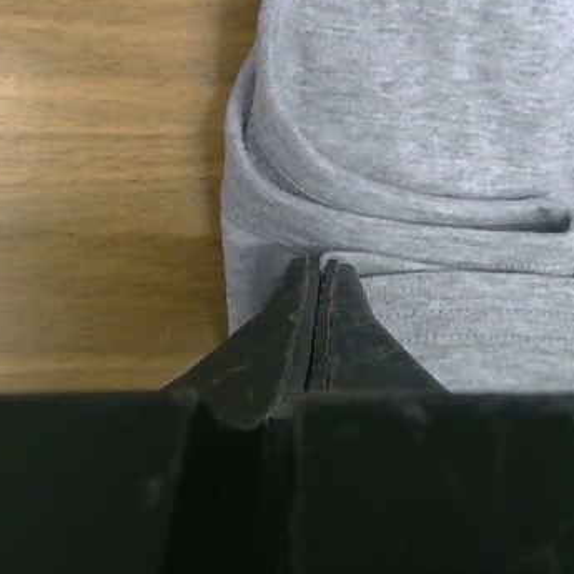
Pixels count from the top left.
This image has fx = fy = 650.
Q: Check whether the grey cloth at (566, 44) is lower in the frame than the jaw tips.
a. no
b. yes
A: a. no
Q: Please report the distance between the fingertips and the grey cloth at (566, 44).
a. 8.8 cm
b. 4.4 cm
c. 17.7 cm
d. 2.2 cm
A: a. 8.8 cm
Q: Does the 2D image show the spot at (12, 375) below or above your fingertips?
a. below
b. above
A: a. below
